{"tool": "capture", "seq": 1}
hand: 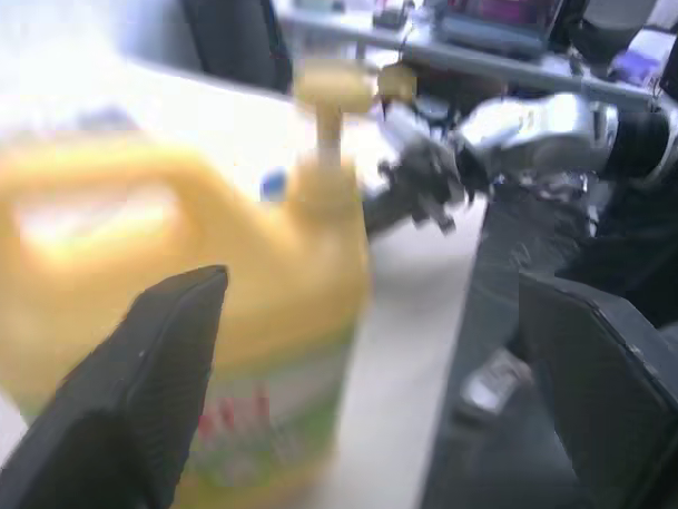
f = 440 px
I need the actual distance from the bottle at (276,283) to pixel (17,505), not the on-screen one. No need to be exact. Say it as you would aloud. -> Nine centimetres.
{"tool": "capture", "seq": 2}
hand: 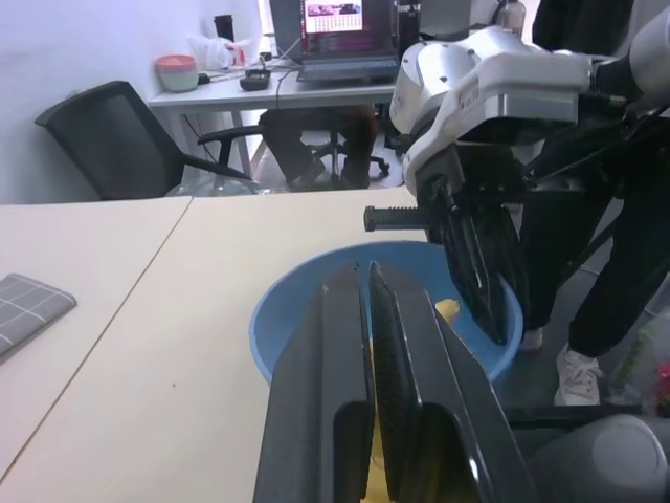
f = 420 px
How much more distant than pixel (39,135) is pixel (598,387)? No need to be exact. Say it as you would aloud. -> Fourteen centimetres.
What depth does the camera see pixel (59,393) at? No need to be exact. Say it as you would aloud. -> Thirty-eight centimetres.
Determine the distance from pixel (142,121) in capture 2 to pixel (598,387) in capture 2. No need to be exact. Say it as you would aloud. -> One hundred forty centimetres.
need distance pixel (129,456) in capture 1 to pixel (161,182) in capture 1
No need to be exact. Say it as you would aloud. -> Eight centimetres.
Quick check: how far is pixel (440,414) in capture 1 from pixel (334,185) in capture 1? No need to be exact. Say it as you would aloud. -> Twenty-two centimetres.
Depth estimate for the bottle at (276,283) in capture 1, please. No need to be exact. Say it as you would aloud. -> Fourteen centimetres.
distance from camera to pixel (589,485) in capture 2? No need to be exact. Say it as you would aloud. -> Thirty-six centimetres.
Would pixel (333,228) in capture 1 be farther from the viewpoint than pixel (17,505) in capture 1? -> Yes.
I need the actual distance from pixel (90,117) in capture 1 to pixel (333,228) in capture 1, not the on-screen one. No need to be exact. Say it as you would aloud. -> Sixty-seven centimetres.
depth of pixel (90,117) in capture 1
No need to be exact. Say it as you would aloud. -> Sixty-six centimetres.
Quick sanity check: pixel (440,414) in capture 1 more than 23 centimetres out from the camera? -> Yes.
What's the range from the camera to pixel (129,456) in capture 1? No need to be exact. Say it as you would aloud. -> Six centimetres.
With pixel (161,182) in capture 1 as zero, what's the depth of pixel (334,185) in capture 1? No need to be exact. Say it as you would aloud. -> Two centimetres.
